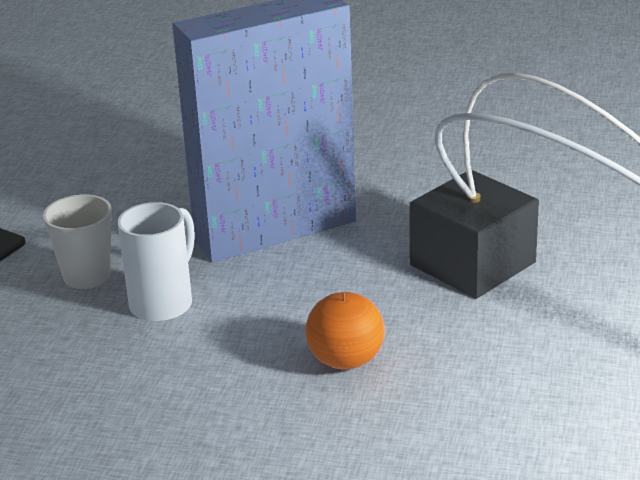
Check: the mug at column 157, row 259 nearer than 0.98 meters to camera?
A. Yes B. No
B.
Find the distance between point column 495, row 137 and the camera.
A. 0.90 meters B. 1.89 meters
B.
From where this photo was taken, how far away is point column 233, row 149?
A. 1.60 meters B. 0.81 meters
A.
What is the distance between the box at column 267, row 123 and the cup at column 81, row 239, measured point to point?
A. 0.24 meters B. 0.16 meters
A.
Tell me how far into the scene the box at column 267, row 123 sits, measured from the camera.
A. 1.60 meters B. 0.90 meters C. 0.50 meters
A.
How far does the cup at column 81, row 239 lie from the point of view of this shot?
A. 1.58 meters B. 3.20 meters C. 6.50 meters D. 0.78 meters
A.
